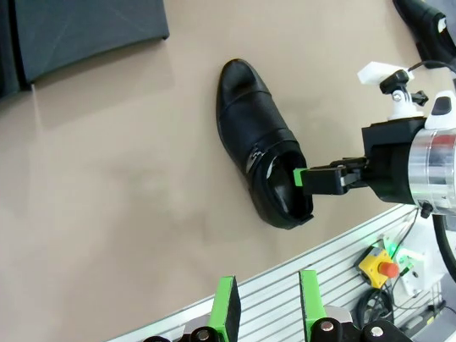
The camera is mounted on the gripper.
What's the minimum gripper opening that fits around the black shoe at x=258, y=140? Answer: Approximately 9.6 centimetres.
depth from camera for the black shoe at x=258, y=140 Answer: Approximately 42.2 centimetres.
